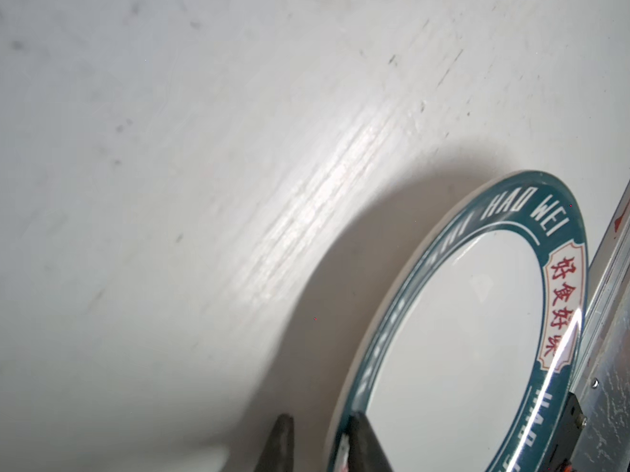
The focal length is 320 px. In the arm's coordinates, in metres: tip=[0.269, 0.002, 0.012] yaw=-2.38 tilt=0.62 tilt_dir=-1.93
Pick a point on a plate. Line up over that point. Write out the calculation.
Plate: pixel (458, 379)
Where the gripper would land: (315, 429)
Error right in the picture ≈ 0.079 m
Error up in the picture ≈ -0.016 m (measured in the arm's xy plane; from this camera angle, the point appears above the landing spot)
Picture right, in the arm's axes = (cos(yaw), sin(yaw)) = (cos(-2.38), sin(-2.38)) = (-0.724, -0.690)
Picture up, in the arm's axes = (-sin(yaw), cos(yaw)) = (0.690, -0.724)
Move = error right × picture right + error up × picture up = 0.079 × (-0.724, -0.690) + (-0.016) × (0.690, -0.724) = (-0.068, -0.043) m
Goal = tip + move = (0.269, 0.002) + (-0.068, -0.043) = (0.201, -0.041) m
Length of the move = √((-0.068)² + (-0.043)²) = 0.080 m
Already lined up (within 0.02 m)? 0.080 ≥ 0.02, so no
